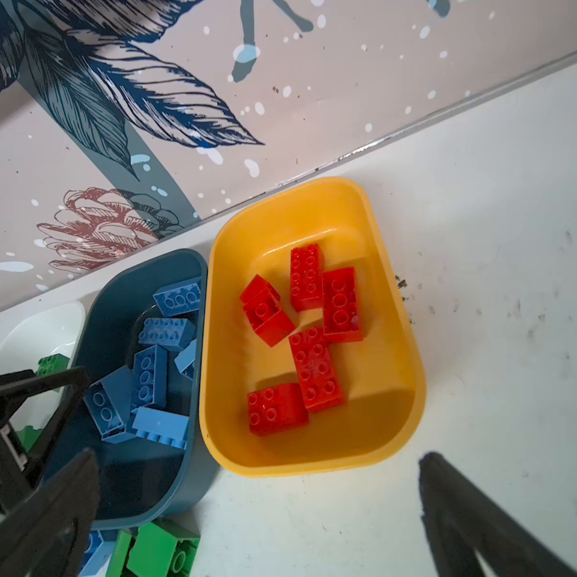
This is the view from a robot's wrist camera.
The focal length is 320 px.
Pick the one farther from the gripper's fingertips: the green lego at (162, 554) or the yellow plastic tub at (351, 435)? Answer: the green lego
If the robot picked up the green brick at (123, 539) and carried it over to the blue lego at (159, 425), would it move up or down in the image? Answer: up
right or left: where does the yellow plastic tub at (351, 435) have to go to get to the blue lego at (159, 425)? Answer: left
